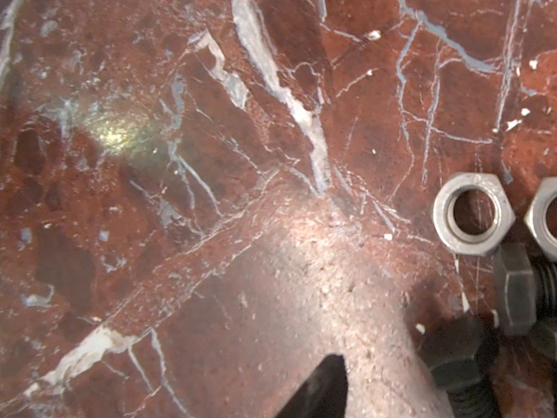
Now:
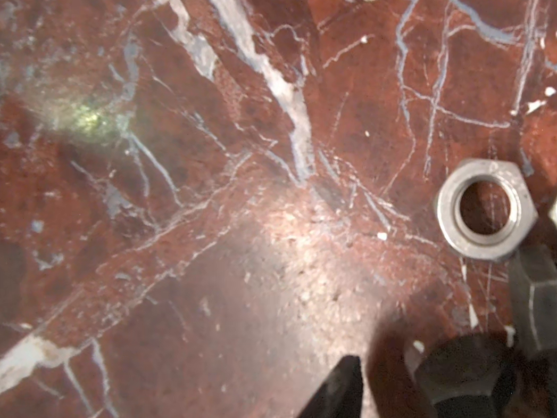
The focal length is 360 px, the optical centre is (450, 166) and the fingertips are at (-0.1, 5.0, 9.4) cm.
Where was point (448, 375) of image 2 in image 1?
[442, 347]
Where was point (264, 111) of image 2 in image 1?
[288, 134]
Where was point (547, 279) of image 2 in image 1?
[520, 269]
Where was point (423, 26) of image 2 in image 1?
[418, 60]
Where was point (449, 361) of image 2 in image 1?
[443, 337]
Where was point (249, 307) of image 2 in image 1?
[279, 299]
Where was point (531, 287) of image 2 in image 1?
[507, 275]
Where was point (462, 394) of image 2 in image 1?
[452, 360]
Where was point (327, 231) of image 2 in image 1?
[343, 234]
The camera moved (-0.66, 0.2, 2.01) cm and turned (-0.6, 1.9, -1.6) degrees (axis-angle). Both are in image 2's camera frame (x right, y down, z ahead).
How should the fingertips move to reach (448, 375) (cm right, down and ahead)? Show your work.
Same point in image 1: (442, 347)
Lens distortion: small
Without the rotation = (442, 347) rotated by (0.6, -1.9, 1.6) degrees = (425, 342)
Parallax in y = 342 - 375 = -33 px
Pixels from centre = 342 - 166 = 176 px
Depth = (focal length * move down - pixels from centre * move ahead) / parallax = (360 * 0.2 - 176 * 2.01) / (-33) = (72 - 353.76) / (-33) = -281.76 / (-33) = 8.5 cm
Right of the camera: about 0.0 cm
Down from the camera: about 4.6 cm
Offset = (right, down, depth) - fingertips = (0.0, 4.6, 8.5) - (-0.1, 5.0, 9.4) = (0.1, -0.4, -0.9) cm
Would closing now pinch that exact spot? yes
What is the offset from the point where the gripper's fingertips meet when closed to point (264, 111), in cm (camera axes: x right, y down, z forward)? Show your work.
Same point in image 1: (288, 134)
Lens distortion: small
Without the rotation = (288, 134) rotated by (0.6, -1.9, 1.6) degrees = (274, 125)
Parallax in y = 125 - 111 = 14 px
Pixels from centre = 125 - 166 = -41 px
Depth = (focal length * move down - pixels from centre * move ahead) / parallax = (360 * 0.2 - (-41) * 2.01) / 14 = (72 - (-82.41)) / 14 = 154.41 / 14 = 11.0 cm
Right of the camera = (x - centre x) * depth / focal length = (264 - 450) * 11.0 / 360 = -5.7 cm
Down from the camera = (y - centre y) * depth / focal length = (111 - 166) * 11.0 / 360 = -1.7 cm
Offset = (right, down, depth) - fingertips = (-5.7, -1.7, 11.0) - (-0.1, 5.0, 9.4) = (-5.6, -6.7, 1.6) cm
Would closing now pinch that exact spot? no
